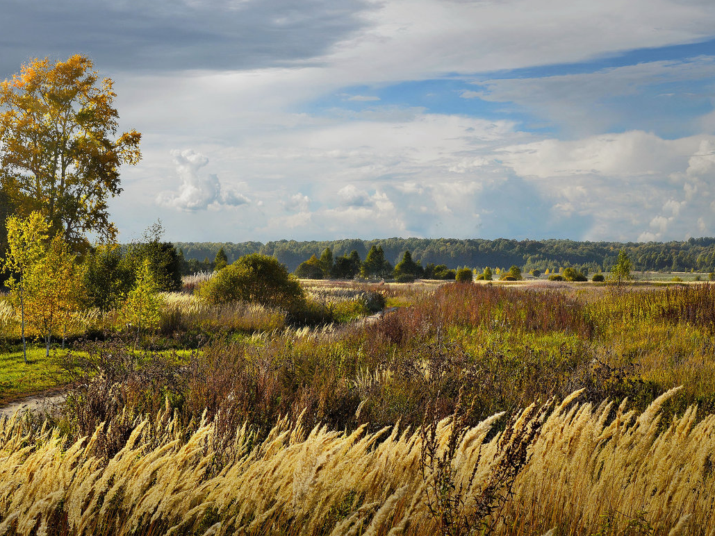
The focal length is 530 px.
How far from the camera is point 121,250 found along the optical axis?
21963 mm

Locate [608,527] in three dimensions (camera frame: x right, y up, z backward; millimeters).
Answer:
(1274, -1318, -2697)

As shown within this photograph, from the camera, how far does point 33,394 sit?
8.34 meters

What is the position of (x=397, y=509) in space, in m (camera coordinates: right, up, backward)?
(0.21, -1.27, -2.80)

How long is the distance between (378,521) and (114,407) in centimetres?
387

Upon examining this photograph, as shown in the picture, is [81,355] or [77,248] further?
[77,248]

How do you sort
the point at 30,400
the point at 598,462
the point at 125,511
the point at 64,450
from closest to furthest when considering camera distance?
the point at 125,511 → the point at 598,462 → the point at 64,450 → the point at 30,400

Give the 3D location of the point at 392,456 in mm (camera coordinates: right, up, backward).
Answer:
(199, -1076, -3044)

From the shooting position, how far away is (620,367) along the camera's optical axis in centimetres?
705

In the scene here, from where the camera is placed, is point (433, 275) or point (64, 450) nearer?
point (64, 450)

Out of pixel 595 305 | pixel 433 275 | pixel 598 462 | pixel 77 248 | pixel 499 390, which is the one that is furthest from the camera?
pixel 433 275

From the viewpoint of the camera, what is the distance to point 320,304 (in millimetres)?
20521

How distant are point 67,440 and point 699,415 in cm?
676

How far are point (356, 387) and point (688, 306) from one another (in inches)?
429

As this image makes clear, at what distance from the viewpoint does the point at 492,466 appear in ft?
9.23

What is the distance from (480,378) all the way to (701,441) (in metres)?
3.25

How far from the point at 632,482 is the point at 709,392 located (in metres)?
4.89

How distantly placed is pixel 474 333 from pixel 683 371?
15.7 ft

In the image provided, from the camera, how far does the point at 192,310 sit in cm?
1626

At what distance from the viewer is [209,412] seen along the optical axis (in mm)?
5047

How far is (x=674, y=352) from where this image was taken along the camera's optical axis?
30.7ft

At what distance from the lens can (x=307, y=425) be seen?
4.97 meters

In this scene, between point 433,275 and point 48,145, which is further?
point 433,275
